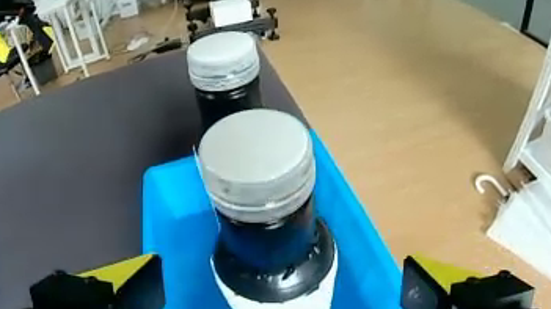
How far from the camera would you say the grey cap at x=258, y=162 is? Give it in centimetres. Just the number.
10.9

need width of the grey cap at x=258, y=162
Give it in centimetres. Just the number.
3.8

